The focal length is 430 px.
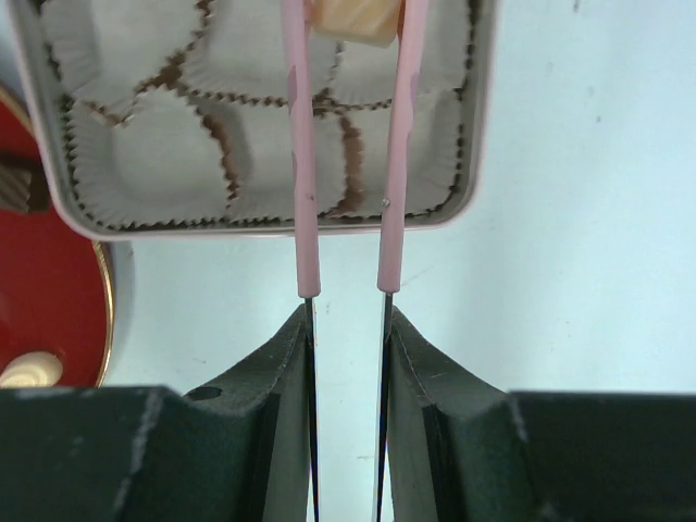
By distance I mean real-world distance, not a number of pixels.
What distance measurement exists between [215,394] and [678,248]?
1.025 feet

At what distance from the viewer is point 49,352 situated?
258 millimetres

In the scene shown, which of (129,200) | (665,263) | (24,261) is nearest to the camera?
(129,200)

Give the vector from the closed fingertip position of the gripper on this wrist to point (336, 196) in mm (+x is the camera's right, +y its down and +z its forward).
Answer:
(-7, -51, 68)

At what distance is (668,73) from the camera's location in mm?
235

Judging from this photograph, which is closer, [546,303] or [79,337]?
[79,337]

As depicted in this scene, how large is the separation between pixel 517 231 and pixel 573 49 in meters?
0.102

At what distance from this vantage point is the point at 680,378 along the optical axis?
0.316 meters

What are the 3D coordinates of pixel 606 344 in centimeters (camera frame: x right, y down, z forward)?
(17.9, 5.7, 29.8)

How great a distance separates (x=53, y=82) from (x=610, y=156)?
0.941 ft

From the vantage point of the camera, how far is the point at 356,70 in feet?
0.629

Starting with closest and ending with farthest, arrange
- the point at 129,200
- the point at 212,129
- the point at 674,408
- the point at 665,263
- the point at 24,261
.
the point at 674,408, the point at 212,129, the point at 129,200, the point at 24,261, the point at 665,263

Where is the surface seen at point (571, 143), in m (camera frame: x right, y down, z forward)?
(0.126, -0.069, 0.243)

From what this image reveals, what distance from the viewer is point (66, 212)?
0.582ft

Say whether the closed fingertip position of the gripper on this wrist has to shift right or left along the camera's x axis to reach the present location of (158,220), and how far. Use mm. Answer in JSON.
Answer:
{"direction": "left", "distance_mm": 92}

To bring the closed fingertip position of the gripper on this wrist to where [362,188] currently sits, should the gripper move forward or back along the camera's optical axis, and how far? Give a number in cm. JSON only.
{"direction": "forward", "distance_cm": 6.4}

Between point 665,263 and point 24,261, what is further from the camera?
point 665,263

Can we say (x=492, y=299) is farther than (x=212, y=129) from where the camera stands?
Yes

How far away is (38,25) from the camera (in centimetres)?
16.7

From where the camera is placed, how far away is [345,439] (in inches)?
12.10

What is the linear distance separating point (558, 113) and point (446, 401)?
0.729ft

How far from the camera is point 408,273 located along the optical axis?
264 mm

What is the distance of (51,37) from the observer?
0.567 feet

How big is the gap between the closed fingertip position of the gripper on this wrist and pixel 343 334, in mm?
130

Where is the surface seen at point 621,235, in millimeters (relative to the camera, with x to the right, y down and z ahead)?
(171, -18, 268)

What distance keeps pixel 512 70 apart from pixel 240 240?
0.177m

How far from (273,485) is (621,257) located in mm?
281
